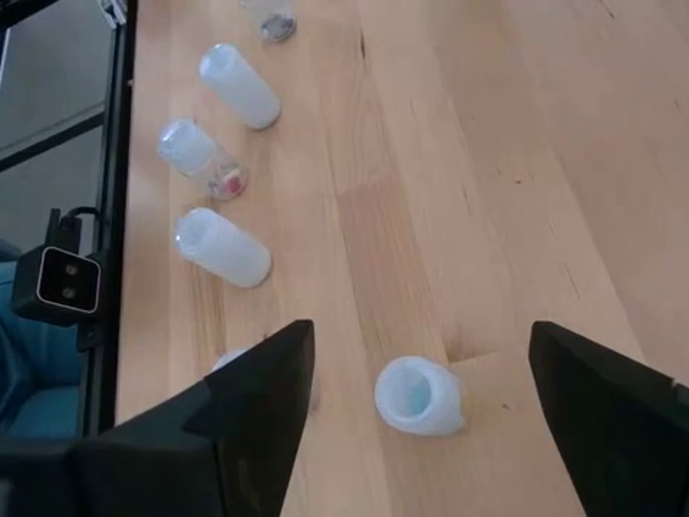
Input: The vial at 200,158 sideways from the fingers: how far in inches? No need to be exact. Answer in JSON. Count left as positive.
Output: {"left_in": 5}
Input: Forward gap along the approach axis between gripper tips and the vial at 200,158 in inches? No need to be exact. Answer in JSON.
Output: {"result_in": 9}
